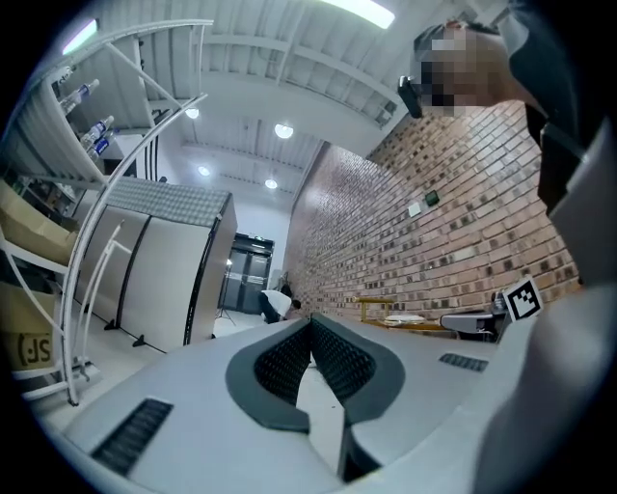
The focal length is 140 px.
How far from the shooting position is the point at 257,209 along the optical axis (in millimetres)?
6448

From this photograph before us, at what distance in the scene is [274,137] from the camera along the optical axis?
4.472m

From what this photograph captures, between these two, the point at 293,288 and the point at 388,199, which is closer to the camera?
the point at 388,199

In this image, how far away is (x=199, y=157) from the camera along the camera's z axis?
16.242ft

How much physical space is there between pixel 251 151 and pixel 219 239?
5311 millimetres

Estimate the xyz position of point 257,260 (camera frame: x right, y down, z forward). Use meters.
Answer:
(-2.180, 0.737, 5.865)

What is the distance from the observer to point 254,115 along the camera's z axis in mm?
1267

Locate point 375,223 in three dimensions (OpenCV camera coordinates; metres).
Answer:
(0.633, -0.194, 1.327)

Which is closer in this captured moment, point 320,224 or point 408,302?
point 408,302

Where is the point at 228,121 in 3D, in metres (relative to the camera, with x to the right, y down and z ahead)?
(-2.794, -4.229, 3.740)

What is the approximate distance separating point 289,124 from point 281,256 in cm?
520.8

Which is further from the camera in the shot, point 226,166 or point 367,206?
point 226,166

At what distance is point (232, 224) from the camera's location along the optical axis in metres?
1.895

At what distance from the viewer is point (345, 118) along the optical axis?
50.49 inches

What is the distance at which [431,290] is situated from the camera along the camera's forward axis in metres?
0.692

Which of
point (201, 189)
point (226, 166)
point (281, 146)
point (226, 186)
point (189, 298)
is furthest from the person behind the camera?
point (226, 186)

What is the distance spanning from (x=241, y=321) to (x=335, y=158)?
461.8cm

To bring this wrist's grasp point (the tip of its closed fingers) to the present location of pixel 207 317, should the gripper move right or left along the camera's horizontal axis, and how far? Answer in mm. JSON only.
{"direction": "left", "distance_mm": 1209}

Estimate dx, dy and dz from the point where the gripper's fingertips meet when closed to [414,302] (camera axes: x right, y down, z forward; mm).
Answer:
(659, 326, 669)

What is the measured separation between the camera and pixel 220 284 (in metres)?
1.814

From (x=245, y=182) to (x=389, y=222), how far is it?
24.009ft

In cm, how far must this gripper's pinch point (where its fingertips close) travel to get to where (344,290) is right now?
156.4

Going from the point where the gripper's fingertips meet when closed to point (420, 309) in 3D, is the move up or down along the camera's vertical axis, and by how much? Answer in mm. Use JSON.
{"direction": "down", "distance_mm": 352}

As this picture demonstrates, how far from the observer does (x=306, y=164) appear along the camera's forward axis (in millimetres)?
5600

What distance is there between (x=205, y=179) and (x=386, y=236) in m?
8.074

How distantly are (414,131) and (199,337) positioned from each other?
2.882 metres

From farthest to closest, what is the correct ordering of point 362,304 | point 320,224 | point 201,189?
point 320,224 → point 201,189 → point 362,304
